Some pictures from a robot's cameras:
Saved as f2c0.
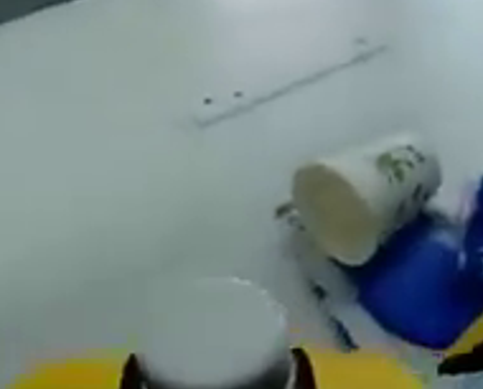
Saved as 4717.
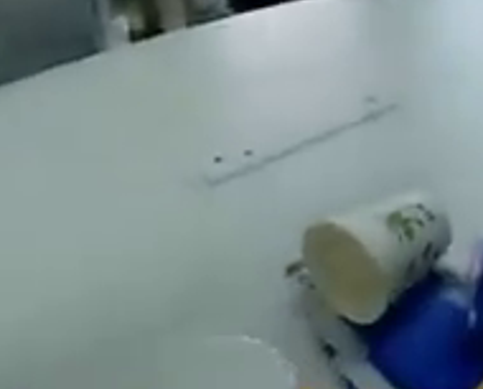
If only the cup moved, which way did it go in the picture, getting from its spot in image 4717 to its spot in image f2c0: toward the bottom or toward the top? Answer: toward the top
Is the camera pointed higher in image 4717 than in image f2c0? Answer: yes
